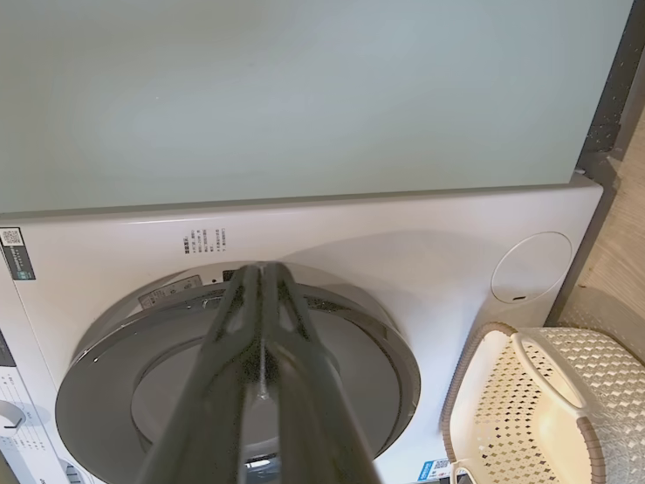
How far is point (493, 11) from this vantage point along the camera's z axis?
39.7 cm

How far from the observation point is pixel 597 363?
1.695ft

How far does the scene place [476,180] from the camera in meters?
0.49

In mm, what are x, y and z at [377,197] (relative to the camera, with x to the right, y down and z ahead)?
(58, -49, 478)

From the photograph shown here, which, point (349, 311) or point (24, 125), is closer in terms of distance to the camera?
point (24, 125)

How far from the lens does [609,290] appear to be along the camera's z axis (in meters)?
0.58

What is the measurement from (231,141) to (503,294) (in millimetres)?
413

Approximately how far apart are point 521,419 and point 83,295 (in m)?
0.66

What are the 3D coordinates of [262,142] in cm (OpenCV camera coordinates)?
(-5.9, -9.5, 40.4)

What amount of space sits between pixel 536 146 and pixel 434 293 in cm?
20.6

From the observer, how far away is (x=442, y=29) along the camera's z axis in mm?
393

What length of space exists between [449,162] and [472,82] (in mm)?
83

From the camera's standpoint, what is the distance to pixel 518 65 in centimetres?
43.1

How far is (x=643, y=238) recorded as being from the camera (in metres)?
0.53

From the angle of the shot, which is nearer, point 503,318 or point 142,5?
point 142,5

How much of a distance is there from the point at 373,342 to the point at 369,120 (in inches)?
10.08

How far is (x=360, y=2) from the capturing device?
1.190 feet

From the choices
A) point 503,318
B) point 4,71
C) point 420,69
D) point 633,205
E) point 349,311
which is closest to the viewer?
point 4,71

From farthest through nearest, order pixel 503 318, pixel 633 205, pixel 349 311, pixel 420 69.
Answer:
pixel 503 318 > pixel 633 205 > pixel 349 311 > pixel 420 69

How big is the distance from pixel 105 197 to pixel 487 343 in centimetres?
51.9

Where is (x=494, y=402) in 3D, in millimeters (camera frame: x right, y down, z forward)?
(258, 243, 698)

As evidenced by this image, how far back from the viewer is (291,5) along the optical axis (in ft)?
1.15

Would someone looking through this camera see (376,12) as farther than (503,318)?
No
